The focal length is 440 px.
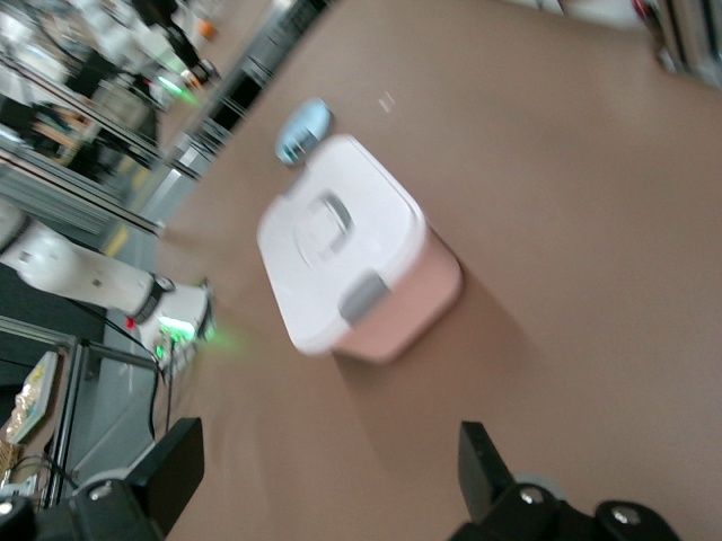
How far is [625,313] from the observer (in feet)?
1.52

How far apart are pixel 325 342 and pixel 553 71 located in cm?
55.5

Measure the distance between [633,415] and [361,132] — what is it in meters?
0.78

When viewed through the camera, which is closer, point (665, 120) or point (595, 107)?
point (665, 120)

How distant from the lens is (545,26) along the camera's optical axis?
2.437 ft

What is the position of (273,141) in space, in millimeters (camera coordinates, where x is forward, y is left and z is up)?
(1313, 272, 395)

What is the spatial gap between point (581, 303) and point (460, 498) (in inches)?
10.35

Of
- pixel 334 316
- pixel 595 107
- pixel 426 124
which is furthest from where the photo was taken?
pixel 426 124

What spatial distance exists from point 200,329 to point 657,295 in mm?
936

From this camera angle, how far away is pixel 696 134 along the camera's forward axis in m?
0.50

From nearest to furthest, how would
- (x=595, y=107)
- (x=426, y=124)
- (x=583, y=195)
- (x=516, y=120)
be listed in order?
(x=583, y=195)
(x=595, y=107)
(x=516, y=120)
(x=426, y=124)

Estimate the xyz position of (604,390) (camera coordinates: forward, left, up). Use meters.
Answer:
(0.447, -0.248, -0.122)

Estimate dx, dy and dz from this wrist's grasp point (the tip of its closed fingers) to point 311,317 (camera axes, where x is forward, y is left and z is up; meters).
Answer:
(0.370, 0.052, 0.005)

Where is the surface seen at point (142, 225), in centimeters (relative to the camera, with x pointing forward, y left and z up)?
(147.5, 75.1, 15.7)

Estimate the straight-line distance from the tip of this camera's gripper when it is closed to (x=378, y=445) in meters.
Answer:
0.47

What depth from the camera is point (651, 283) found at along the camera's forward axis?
0.46 m

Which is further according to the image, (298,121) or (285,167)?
(285,167)

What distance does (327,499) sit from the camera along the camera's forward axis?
614 mm

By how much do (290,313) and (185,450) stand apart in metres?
0.43

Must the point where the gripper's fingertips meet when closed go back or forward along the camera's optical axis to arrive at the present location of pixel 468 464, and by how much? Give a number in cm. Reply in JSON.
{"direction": "back", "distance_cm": 3.0}

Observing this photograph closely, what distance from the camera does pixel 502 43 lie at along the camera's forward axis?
799 millimetres

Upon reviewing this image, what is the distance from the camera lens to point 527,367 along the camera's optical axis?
51.0 centimetres

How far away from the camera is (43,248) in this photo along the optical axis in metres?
0.81

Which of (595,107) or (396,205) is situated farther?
(595,107)

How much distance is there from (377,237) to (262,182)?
81.0cm

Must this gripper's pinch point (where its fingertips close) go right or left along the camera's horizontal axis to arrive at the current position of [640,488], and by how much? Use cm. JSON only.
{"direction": "right", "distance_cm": 26.2}

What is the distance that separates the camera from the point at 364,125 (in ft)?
3.29
